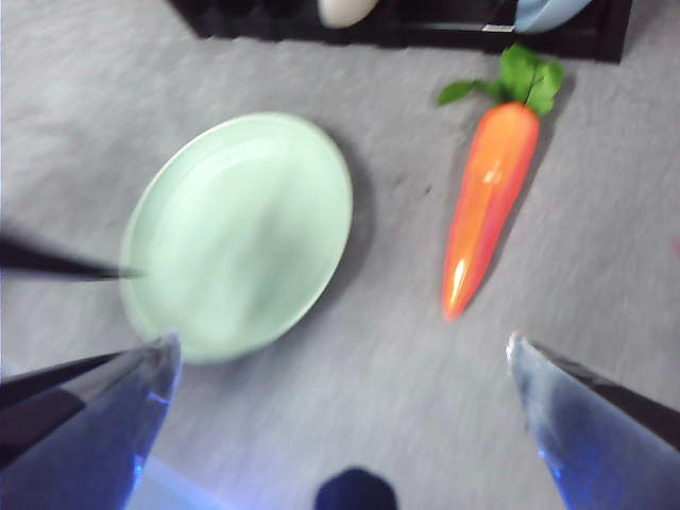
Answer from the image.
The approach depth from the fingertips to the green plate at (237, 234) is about twenty-six centimetres.
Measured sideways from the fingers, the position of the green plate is nine centimetres left.
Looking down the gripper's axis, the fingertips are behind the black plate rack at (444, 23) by thirty centimetres.
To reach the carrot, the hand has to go right.
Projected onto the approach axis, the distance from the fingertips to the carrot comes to nineteen centimetres.
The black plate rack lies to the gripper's right.
